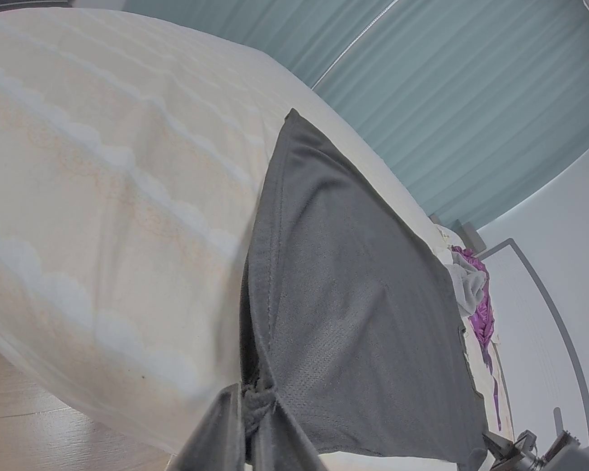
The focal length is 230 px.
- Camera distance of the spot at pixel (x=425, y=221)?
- 116.6 centimeters
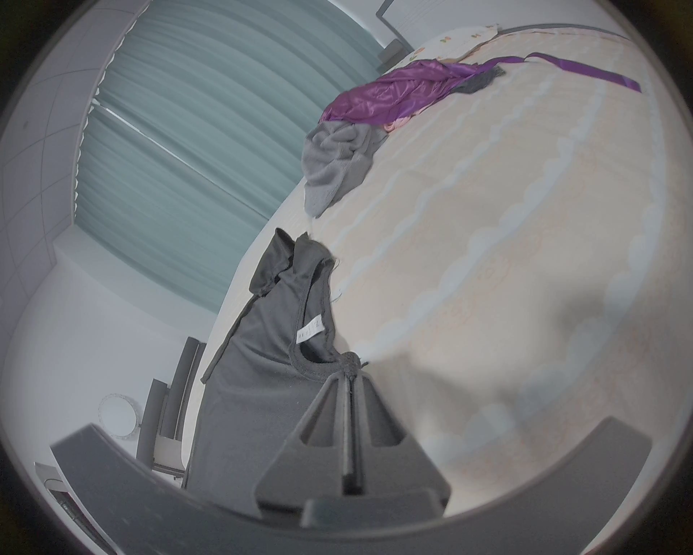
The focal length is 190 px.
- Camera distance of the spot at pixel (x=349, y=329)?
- 15.4 centimeters
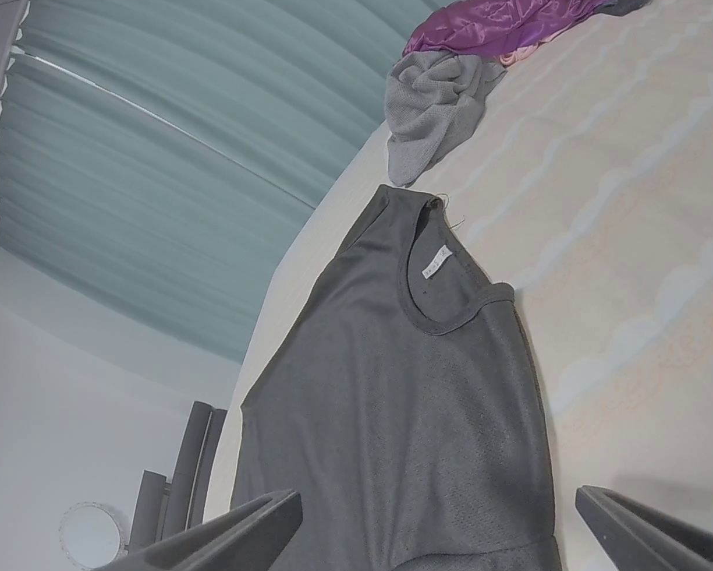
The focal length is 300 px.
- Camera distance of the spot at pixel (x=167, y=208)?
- 183.5 centimeters
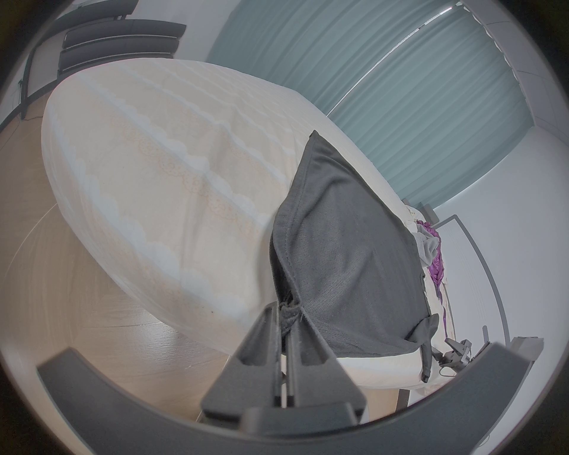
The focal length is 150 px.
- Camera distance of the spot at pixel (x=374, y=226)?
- 29.3 centimeters
